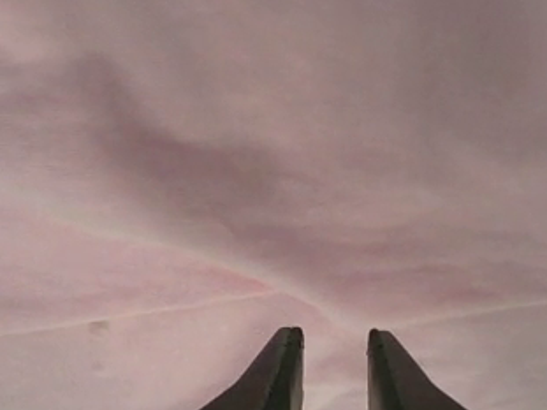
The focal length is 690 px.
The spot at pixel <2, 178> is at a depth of 20 centimetres.
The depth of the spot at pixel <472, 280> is 19 centimetres.
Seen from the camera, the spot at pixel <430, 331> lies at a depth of 20 centimetres.
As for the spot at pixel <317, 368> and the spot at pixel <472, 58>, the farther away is the spot at pixel <317, 368>.
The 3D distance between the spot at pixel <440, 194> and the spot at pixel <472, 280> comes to 3 centimetres.
